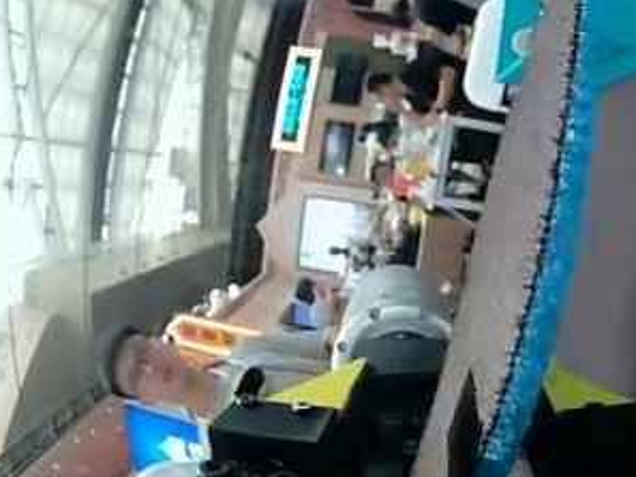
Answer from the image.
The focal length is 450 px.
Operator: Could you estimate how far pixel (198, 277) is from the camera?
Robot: Depth: 7.34 meters.
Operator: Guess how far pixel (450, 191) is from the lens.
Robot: 2.65 meters or so.
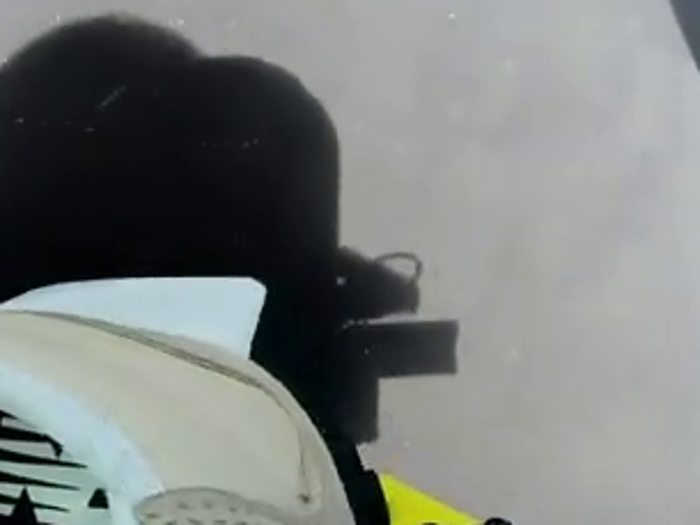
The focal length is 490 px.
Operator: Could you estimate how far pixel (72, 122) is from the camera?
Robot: Depth: 0.13 meters.
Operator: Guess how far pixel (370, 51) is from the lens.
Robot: 0.15 meters or so.
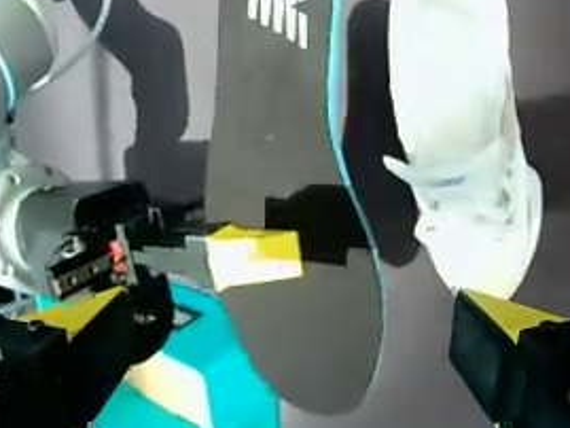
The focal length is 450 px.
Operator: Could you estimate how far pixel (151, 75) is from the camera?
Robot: Depth: 0.56 meters.
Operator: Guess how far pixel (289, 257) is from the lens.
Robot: 0.19 meters or so.
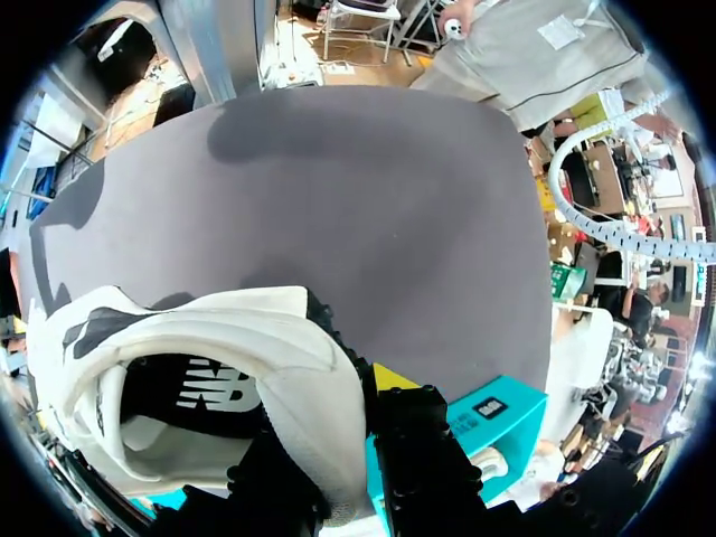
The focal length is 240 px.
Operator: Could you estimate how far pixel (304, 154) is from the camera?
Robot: Depth: 0.33 meters.
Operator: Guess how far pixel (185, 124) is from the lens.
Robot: 0.27 meters or so.
